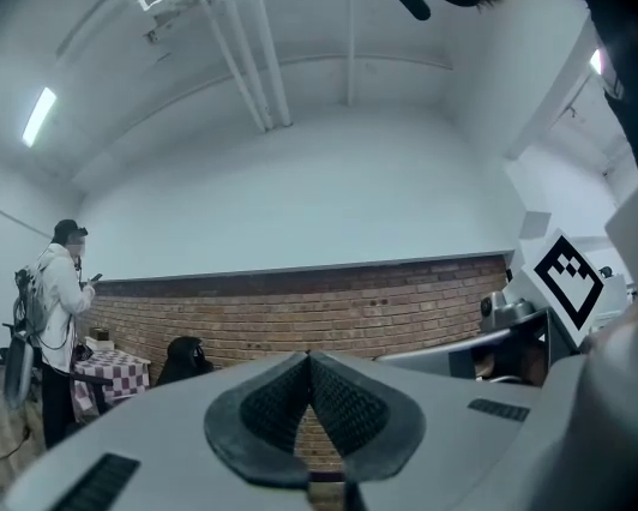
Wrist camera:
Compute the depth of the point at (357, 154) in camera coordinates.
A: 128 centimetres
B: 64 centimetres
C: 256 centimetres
A: 128 centimetres

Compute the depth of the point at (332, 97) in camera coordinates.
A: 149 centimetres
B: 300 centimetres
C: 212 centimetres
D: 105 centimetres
A: 149 centimetres

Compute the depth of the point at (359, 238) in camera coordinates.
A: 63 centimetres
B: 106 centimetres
B: 106 centimetres

